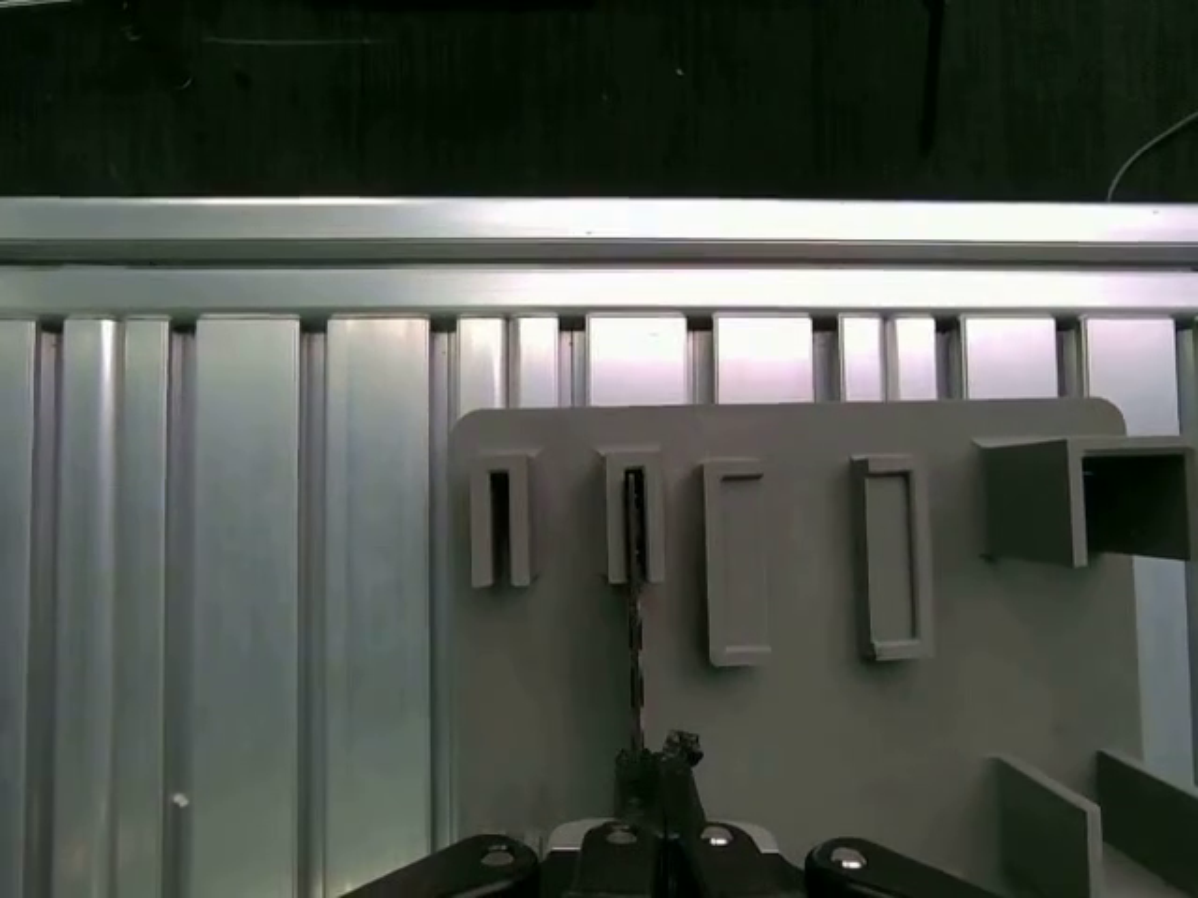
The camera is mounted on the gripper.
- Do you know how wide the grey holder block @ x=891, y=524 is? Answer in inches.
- 0.8 in.
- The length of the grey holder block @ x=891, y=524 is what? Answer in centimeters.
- 5.8 cm.
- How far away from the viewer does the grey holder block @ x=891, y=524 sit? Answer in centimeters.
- 21.4 cm.
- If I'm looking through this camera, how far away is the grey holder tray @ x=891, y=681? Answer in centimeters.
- 22.1 cm.
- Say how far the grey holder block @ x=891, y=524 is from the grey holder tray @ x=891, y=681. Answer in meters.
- 0.048 m.
